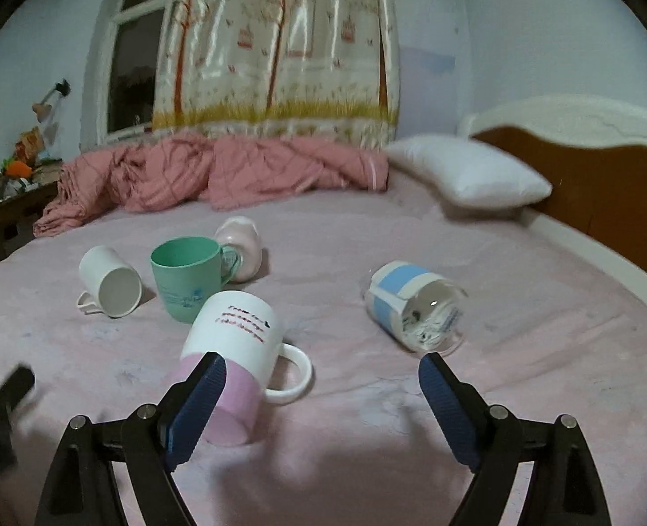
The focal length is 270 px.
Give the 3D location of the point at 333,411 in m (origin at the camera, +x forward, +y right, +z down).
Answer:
(0.197, 0.008, 0.120)

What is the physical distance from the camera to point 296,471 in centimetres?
14.4

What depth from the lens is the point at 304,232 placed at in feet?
2.078

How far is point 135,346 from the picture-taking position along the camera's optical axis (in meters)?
0.254

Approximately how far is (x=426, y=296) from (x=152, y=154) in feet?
3.729

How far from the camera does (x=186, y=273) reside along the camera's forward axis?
284 mm

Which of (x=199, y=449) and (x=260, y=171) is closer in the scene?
(x=199, y=449)

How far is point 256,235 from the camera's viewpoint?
1.466 feet

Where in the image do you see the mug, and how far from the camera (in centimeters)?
(234,357), 17.7 centimeters

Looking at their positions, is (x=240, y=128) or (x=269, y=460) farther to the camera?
(x=240, y=128)

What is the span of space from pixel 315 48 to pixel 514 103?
92.5 centimetres

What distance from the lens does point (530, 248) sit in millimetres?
596

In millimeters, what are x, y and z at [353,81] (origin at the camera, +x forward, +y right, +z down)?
(1041, 135, -831)

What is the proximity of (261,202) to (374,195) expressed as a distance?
45.2 cm

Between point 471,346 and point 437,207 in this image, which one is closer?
point 471,346

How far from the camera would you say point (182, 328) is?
0.299 meters

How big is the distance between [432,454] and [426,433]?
1.9cm

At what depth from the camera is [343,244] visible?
0.571m
